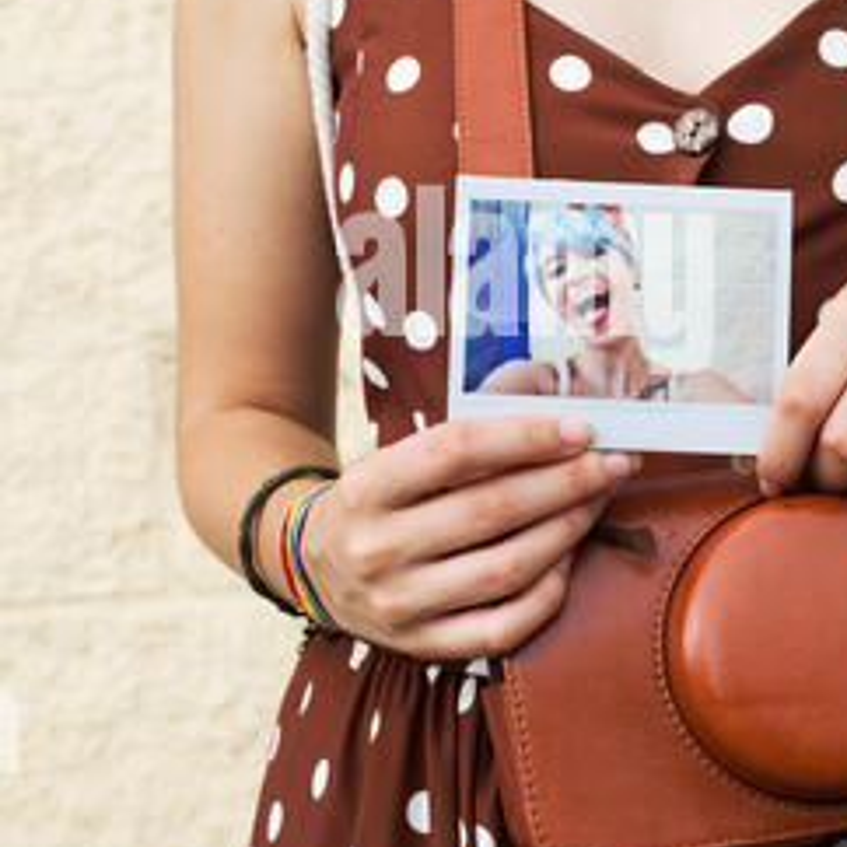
**Give me the range from the camera to the round leather lens cover. Tell me briefly.**
881 mm from the camera.

**What's the camera's distance to the colorful woven bracelet at (295, 558)? Tell me briefly.**
Looks like 1004 mm.

**Compared with the surface at (785, 593), is the surface at (281, 827) closer to the camera?**
No

**What distance is the surface at (722, 22) from the camera at? Answer in a sentence.**
That's 1000 mm.

**At what distance from the camera does the surface at (526, 607) appear? Answer in a sentence.**
Its depth is about 910 mm.

